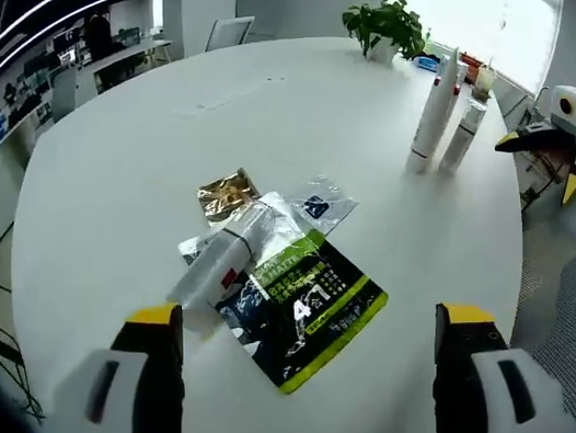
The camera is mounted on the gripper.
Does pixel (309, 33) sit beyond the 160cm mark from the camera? yes
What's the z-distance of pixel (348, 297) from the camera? 18.1cm
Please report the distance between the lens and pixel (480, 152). 35.2cm
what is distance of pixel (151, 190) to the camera 25.7cm
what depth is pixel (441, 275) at 19.2cm
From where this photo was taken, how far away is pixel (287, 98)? 42.8cm
